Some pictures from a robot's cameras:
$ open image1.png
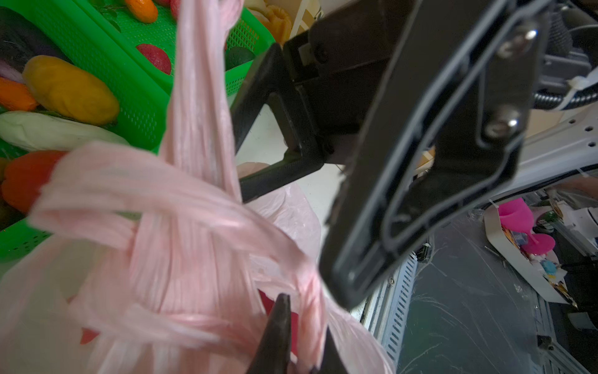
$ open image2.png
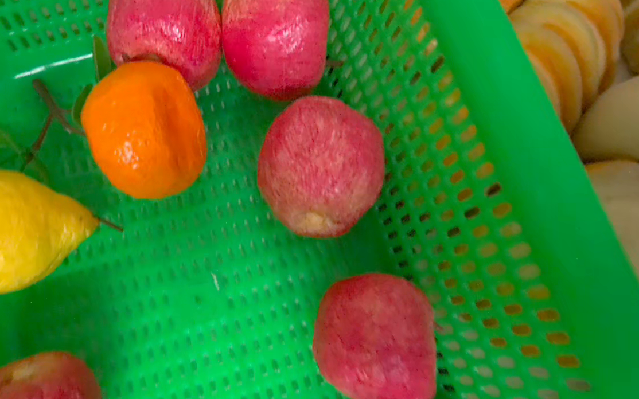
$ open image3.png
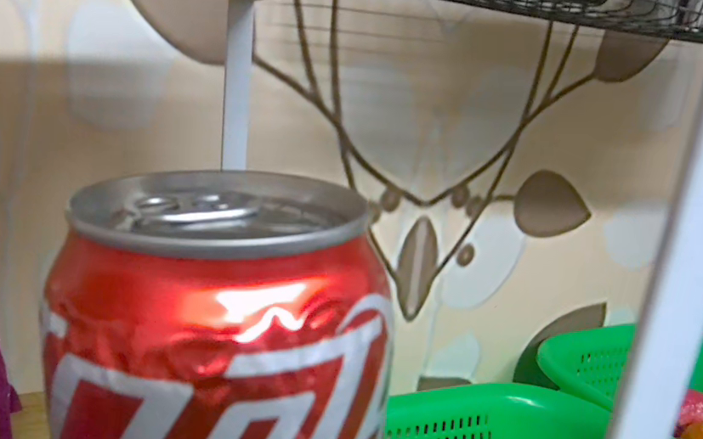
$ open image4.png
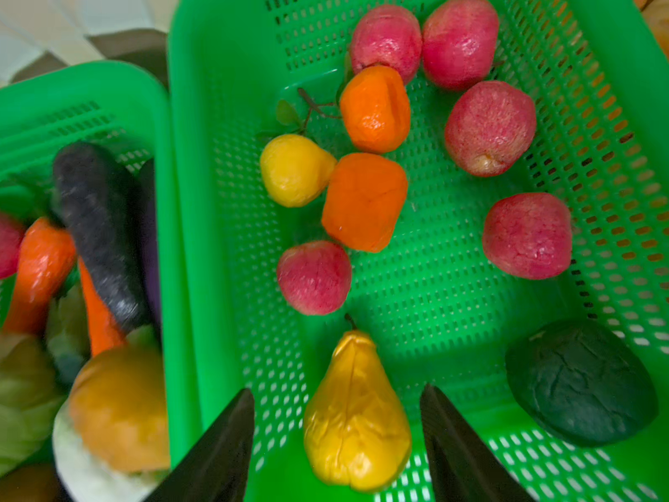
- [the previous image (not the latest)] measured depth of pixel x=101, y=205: 0.093 m.
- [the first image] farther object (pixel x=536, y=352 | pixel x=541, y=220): Pixel x=541, y=220.
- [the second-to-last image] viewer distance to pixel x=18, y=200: 0.294 m.
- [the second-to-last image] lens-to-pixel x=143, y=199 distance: 0.097 m.
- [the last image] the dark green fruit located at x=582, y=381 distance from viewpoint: 0.147 m.
